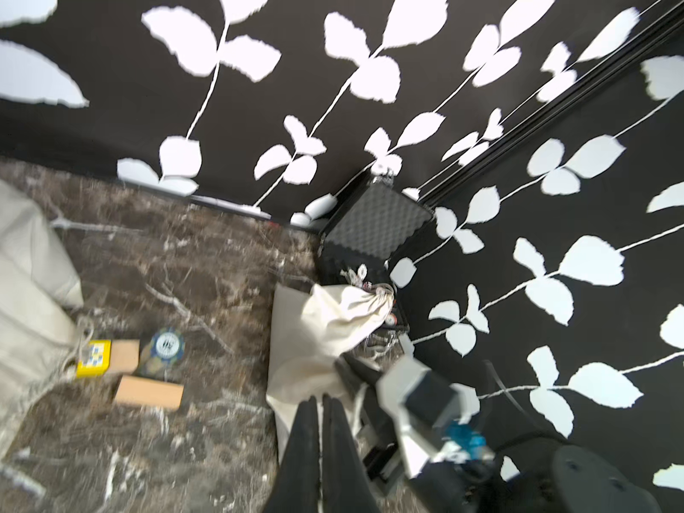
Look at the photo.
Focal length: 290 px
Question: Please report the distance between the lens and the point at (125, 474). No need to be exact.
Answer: 31 cm.

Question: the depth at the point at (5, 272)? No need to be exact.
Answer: 24 cm.

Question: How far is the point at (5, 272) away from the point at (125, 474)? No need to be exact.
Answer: 23 cm.

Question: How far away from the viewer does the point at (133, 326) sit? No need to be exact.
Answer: 38 cm.

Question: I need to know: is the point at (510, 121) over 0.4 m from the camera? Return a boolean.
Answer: True

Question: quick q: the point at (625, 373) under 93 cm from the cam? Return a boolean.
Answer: True

